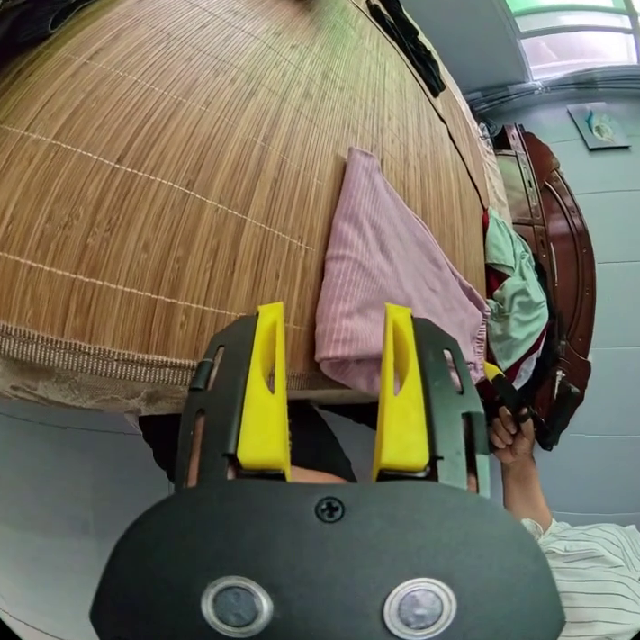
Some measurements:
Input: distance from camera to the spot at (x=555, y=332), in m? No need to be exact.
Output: It's about 0.99 metres away.
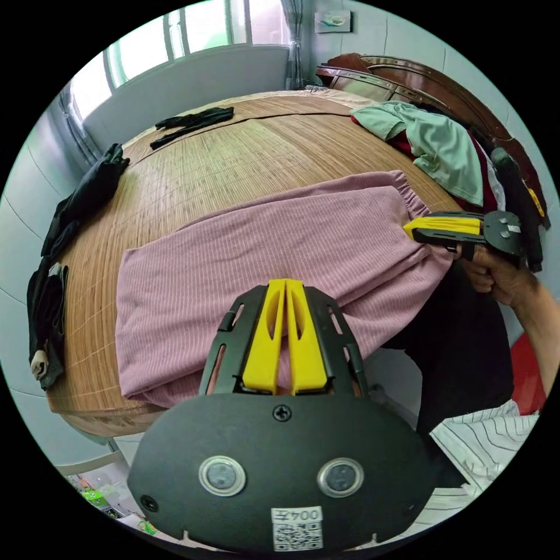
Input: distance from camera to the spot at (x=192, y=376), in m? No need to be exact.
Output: It's about 0.16 metres away.
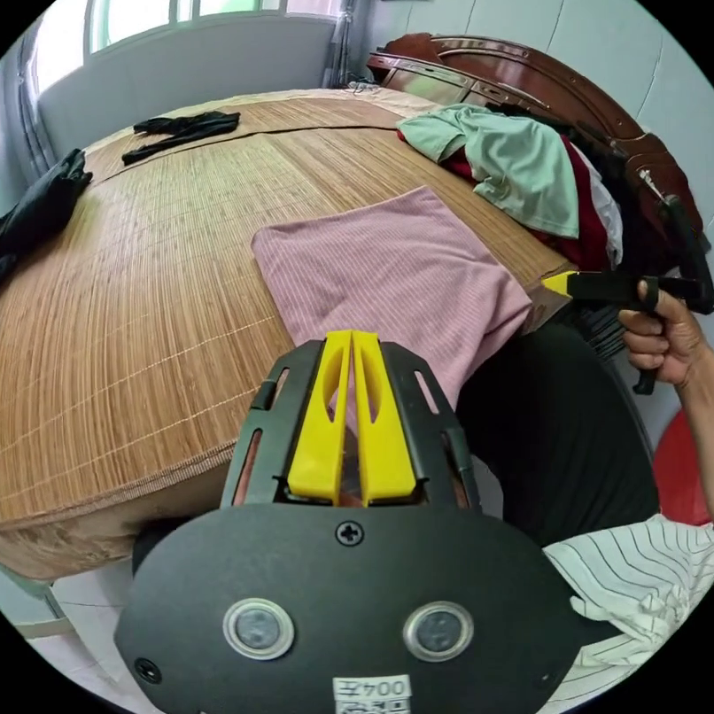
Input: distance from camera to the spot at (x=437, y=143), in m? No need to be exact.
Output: It's about 0.54 metres away.
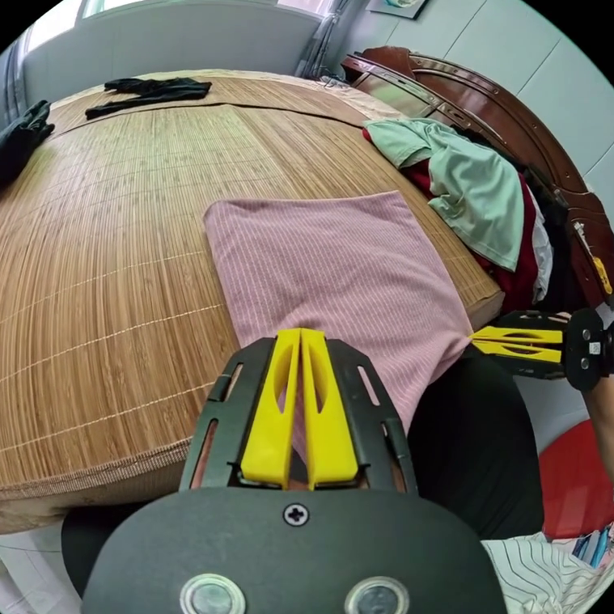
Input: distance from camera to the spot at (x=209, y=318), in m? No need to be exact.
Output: It's about 0.21 metres away.
